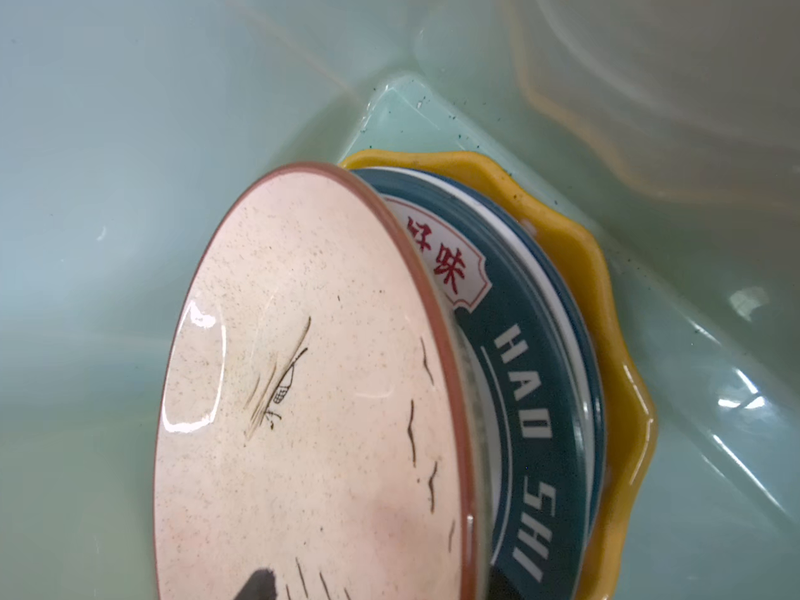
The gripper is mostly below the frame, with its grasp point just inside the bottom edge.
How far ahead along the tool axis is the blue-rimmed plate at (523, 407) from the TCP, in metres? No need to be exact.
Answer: Roughly 0.04 metres ahead of the tips.
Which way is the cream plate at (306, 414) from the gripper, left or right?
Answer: Looks like left.
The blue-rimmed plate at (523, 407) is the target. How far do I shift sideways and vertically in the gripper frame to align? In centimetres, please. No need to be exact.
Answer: To line the gripper up with the blue-rimmed plate at (523, 407) in its own frame, it should move 4 centimetres right and 2 centimetres up.
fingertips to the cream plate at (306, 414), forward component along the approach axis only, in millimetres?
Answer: Around 58 millimetres to go.
